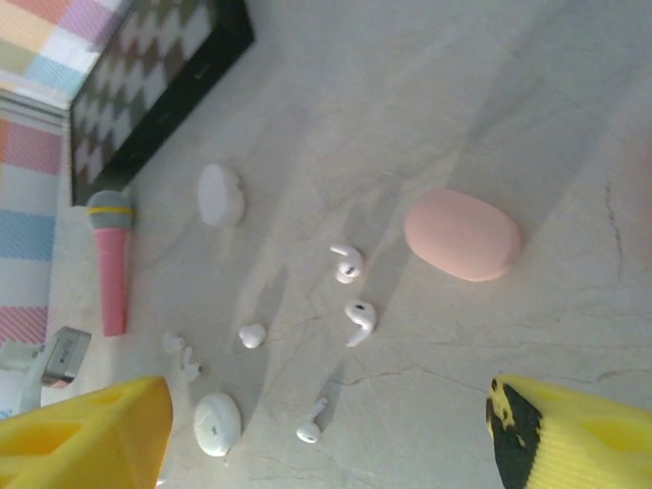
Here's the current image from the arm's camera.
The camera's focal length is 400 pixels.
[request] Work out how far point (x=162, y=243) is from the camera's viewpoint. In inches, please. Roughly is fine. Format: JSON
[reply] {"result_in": 18}
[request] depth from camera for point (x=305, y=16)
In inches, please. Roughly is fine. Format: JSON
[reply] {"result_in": 13}
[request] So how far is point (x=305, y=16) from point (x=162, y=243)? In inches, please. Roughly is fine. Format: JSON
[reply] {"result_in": 11}
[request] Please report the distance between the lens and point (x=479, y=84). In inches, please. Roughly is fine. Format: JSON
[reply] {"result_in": 9}
